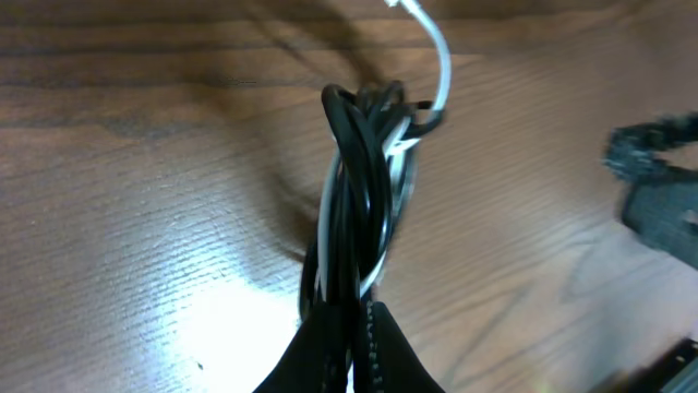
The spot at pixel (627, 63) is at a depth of 287mm.
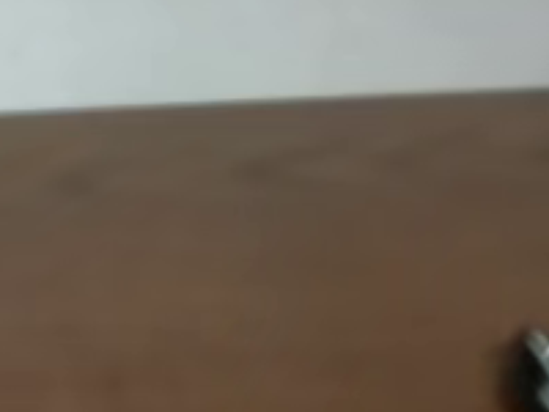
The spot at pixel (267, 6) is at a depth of 607mm.
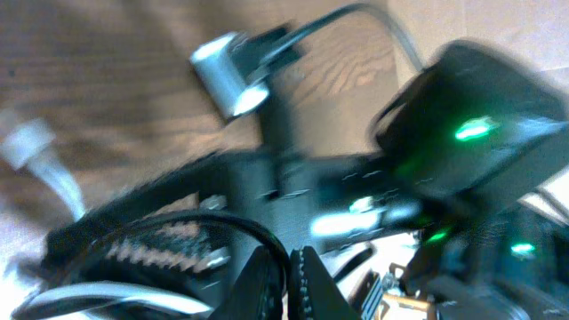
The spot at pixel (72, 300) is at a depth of 107mm.
